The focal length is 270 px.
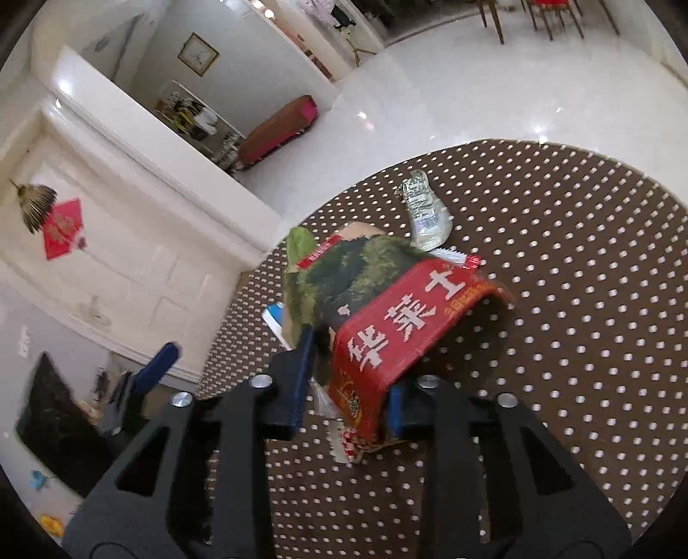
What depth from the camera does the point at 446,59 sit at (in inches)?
71.02

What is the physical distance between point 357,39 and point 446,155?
14.134ft

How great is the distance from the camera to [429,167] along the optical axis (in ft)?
0.73

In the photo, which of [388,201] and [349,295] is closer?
[349,295]

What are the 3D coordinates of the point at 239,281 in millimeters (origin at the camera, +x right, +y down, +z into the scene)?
(-774, 99, 1840)

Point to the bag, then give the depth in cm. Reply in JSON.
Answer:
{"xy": [387, 327], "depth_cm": 9.9}

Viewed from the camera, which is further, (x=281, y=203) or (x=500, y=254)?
(x=281, y=203)

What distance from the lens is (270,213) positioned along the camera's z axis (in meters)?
1.86

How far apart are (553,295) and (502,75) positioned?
2.05m

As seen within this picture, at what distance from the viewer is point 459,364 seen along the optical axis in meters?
0.13

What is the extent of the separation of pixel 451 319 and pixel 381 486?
0.12m

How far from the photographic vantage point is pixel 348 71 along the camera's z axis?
3133 millimetres

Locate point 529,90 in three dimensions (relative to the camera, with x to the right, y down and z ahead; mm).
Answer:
(1126, -1082, 1064)

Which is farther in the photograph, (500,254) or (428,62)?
(428,62)

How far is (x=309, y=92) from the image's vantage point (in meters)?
2.55

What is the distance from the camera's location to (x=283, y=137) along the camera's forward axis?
278.6cm

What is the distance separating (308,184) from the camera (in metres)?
2.02

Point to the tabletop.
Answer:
(581, 344)

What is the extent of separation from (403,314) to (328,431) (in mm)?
121

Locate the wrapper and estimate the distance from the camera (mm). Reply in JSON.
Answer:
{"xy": [424, 211], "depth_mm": 192}
